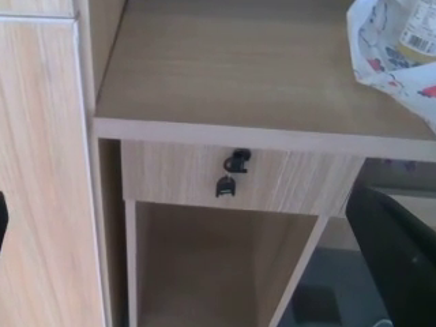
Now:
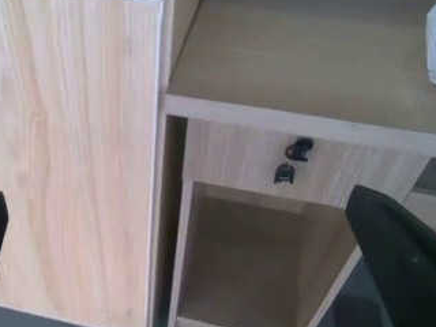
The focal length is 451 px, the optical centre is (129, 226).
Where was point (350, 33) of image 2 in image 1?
[276, 35]
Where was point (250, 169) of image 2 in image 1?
[190, 185]
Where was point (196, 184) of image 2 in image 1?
[139, 204]
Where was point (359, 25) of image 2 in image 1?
[283, 26]
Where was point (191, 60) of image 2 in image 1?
[117, 78]
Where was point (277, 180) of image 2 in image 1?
[219, 193]
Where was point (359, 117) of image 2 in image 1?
[292, 124]
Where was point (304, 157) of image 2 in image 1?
[243, 168]
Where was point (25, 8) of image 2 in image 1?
out of view
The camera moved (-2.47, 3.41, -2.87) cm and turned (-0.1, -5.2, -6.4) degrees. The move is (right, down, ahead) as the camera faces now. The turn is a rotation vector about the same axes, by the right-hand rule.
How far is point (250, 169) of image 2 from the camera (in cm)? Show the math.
In image 1: (190, 185)
Lens distortion: small
With the camera's turn undone = (190, 185) rotated by (0.1, 5.2, 6.4) degrees = (237, 193)
Shift in y = 193 - 169 = 24 px
Pixels from centre = 193 - 226 = -33 px
Depth = (focal length * move down - pixels from centre * move ahead) / shift = (451 * 3.41 - (-33) * (-2.87)) / 24 = (1537.91 - 94.71) / 24 = 1443.2 / 24 = 60.1 cm
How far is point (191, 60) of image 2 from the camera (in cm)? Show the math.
In image 1: (117, 78)
Lens distortion: small
With the camera's turn undone = (117, 78) rotated by (0.1, 5.2, 6.4) degrees = (175, 79)
Shift in y = 79 - 60 = 19 px
Pixels from centre = 79 - 226 = -147 px
Depth = (focal length * move down - pixels from centre * move ahead) / shift = (451 * 3.41 - (-147) * (-2.87)) / 19 = (1537.91 - 421.89) / 19 = 1116.02 / 19 = 58.7 cm
